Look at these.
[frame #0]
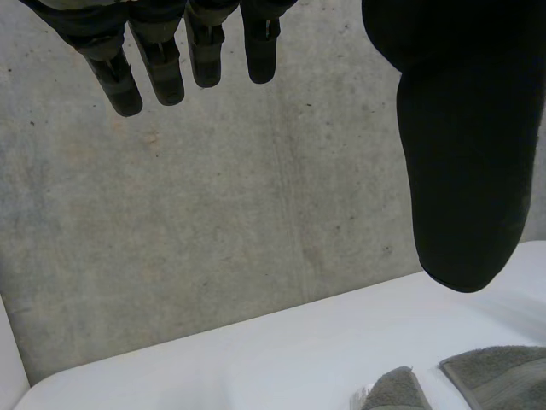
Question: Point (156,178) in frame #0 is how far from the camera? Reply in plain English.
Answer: From where the picture was taken, point (156,178) in frame #0 is about 65.1 cm away.

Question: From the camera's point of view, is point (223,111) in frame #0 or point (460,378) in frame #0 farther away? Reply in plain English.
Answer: Of point (460,378) in frame #0 and point (223,111) in frame #0, the more remote from the camera is point (223,111) in frame #0.

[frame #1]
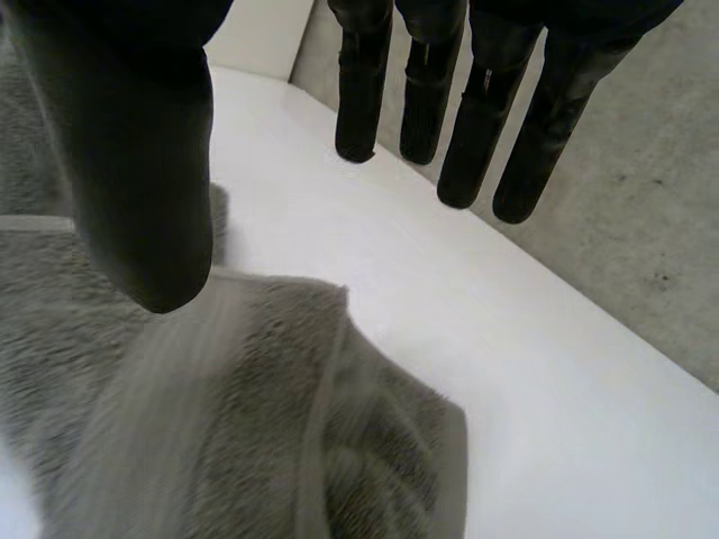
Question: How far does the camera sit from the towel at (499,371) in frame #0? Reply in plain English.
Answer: The towel at (499,371) in frame #0 is at a depth of 40.3 cm.

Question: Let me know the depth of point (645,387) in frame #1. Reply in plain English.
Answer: The camera sees point (645,387) in frame #1 at a depth of 46.8 cm.

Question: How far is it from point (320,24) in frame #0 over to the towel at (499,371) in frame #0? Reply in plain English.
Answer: The segment joining point (320,24) in frame #0 and the towel at (499,371) in frame #0 has a length of 67.0 cm.

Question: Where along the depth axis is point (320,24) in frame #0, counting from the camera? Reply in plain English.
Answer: The estimated depth of point (320,24) in frame #0 from the camera is 69.0 cm.

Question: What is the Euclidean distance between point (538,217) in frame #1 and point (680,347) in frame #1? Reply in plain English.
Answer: Point (680,347) in frame #1 lies at a distance from point (538,217) in frame #1 of about 23.9 cm.

